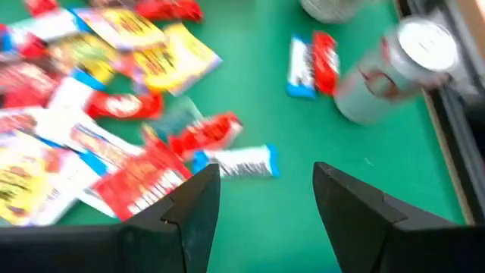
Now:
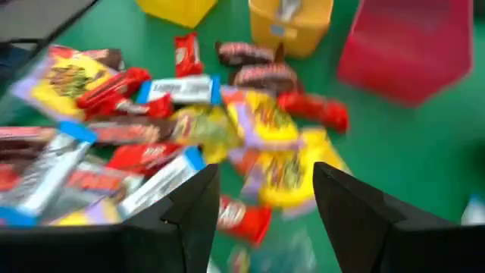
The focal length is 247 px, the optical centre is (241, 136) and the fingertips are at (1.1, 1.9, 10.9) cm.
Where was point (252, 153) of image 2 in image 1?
[128, 56]
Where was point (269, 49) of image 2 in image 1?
out of view
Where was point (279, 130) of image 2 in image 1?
[144, 31]
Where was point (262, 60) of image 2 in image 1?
out of view
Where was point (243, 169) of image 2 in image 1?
[125, 71]
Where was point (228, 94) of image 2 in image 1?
[88, 17]
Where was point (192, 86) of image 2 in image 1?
[55, 23]
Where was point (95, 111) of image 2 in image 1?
out of view
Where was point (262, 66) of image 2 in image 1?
out of view
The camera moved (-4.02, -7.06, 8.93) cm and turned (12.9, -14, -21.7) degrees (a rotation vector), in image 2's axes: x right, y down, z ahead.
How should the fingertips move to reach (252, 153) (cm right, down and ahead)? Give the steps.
In image 1: (128, 56)
Lens distortion: small
Without the rotation = (128, 56) rotated by (-12.9, 14, 21.7) degrees = (221, 95)
Disparity in y = 95 - 153 = -58 px
Pixels from centre = 95 - 136 = -41 px
Depth = (focal length × move down - pixels from centre × move ahead) / disparity = (247 × (-7.06) - (-41) × 8.93) / (-58) = (-1743.82 - (-366.13)) / (-58) = -1377.69 / (-58) = 23.8 cm
Right of the camera = (x - centre x) × depth / focal length = (252 - 241) × 23.8 / 247 = 1.1 cm
Down from the camera = (y - centre y) × depth / focal length = (153 - 136) × 23.8 / 247 = 1.6 cm
From the fingertips = (right, down, depth) - fingertips = (1.1, 1.6, 23.8) - (1.1, 1.9, 10.9) = (0.0, -0.3, 12.9) cm
Between the fingers? no
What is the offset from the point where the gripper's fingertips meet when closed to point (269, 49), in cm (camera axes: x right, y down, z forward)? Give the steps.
In image 1: out of view, so can't triangulate
Depth ≈ 30.9 cm
Right of the camera = (x - centre x) × depth / focal length = (269 - 241) × 30.9 / 247 = 3.5 cm
Down from the camera = (y - centre y) × depth / focal length = (49 - 136) × 30.9 / 247 = -10.9 cm
From the fingertips = (right, down, depth) - fingertips = (3.5, -10.9, 30.9) - (1.1, 1.9, 10.9) = (2.4, -12.8, 20.0) cm
Between the fingers? no
